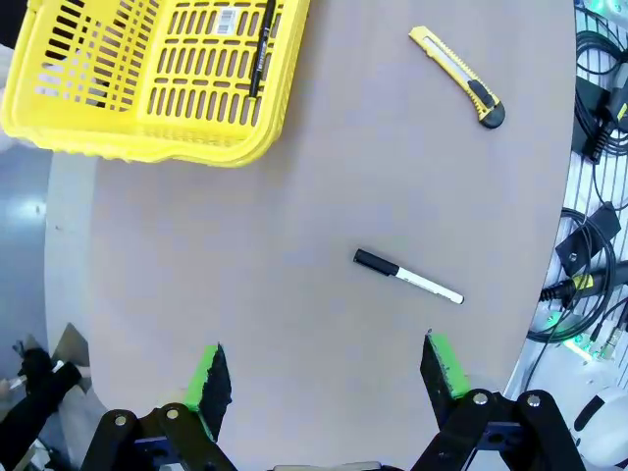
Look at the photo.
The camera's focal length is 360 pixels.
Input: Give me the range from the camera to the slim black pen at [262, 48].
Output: approximately 358 mm
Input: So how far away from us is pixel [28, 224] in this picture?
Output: approximately 1443 mm
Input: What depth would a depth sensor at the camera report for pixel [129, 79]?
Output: approximately 358 mm
